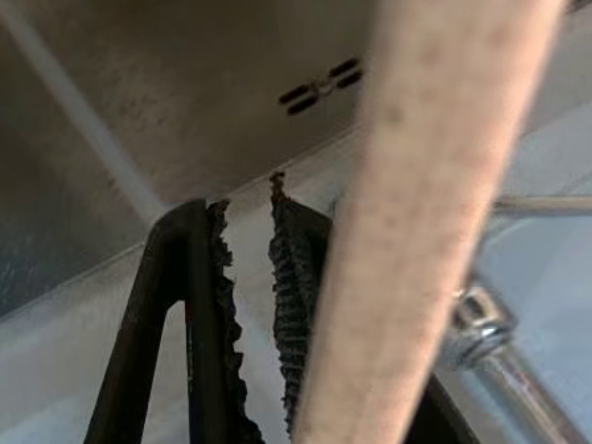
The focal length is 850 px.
Relative to the camera, point (531, 407) sits at a depth of forty-five centimetres.
Along the camera's viewing axis, point (65, 42) is forty-eight centimetres out.
The camera sees point (243, 31) at a depth of forty-nine centimetres.
Measured point to point, point (531, 407) and point (93, 183) are twenty-five centimetres apart.
Seen from the camera, point (83, 268) lies at a depth of forty-two centimetres.
The distance between the lens and point (61, 249) is forty-three centimetres.
The z-distance from the camera to point (128, 237) is forty-three centimetres.
